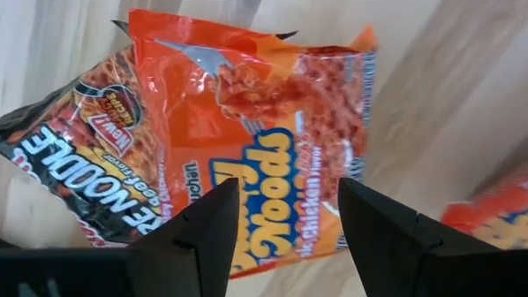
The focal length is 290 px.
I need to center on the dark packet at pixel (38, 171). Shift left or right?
left
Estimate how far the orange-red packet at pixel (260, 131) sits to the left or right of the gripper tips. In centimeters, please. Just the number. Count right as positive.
-1.1
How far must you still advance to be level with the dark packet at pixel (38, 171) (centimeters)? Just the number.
4.2
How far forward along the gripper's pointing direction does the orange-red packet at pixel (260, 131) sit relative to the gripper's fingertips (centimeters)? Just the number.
3.5
